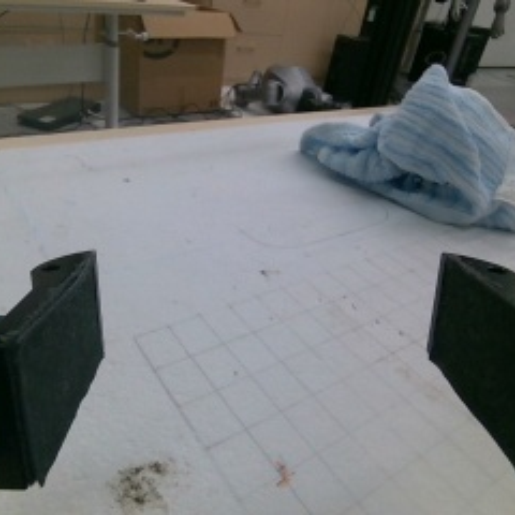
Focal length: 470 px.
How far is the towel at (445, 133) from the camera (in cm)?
37.8
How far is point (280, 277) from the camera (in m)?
0.298
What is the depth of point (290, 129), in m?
0.557
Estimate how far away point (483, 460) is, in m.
0.201
